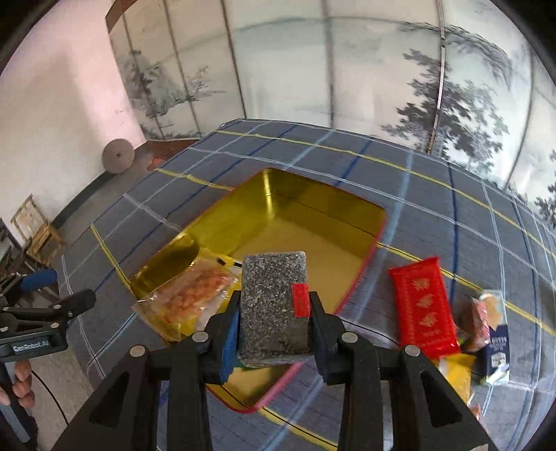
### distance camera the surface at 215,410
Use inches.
The camera is separated from the surface at 215,410 by 5.5 in.

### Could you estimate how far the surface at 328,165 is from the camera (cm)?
Looking through the camera, the surface at 328,165 is about 37.0 cm away.

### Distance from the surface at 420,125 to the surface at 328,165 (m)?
The Euclidean distance from the surface at 328,165 to the surface at 420,125 measures 0.678 m.

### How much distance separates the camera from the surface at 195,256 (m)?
The range from the camera to the surface at 195,256 is 0.250 m.

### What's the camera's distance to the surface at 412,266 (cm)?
From the lens, the surface at 412,266 is about 19.5 cm away.

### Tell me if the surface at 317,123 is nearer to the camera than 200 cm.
Yep

